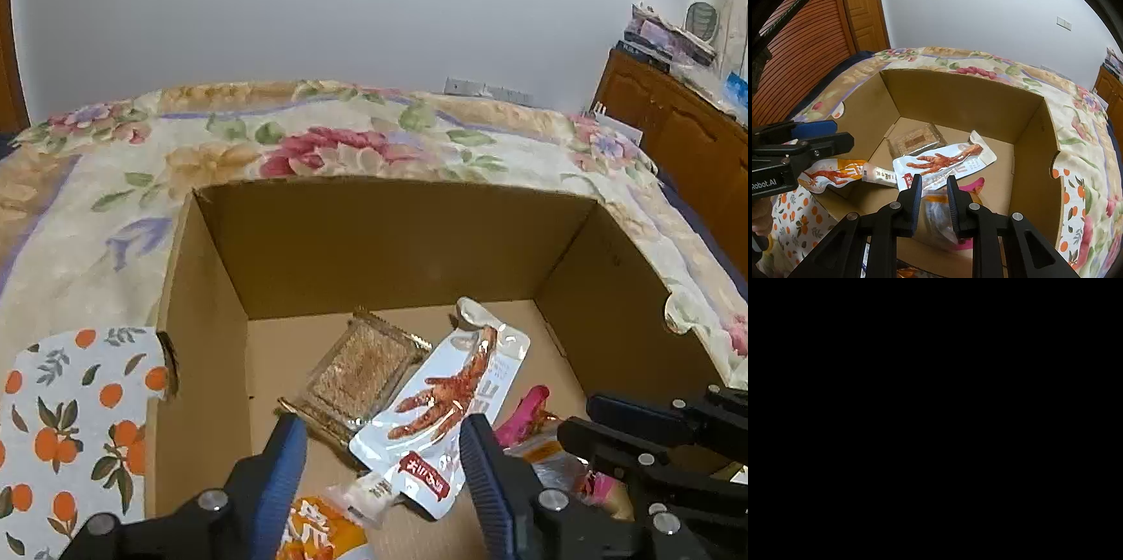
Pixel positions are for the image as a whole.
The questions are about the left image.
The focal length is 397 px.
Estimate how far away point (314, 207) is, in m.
0.241
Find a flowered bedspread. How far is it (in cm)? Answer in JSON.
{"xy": [323, 146], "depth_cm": 56.5}
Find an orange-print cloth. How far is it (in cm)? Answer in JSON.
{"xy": [60, 448], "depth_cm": 20.6}
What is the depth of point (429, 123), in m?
0.672
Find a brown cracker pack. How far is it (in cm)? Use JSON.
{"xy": [362, 364], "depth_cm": 27.5}
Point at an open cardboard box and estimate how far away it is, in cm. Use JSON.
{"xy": [388, 242], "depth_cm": 27.8}
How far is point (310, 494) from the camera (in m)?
0.232
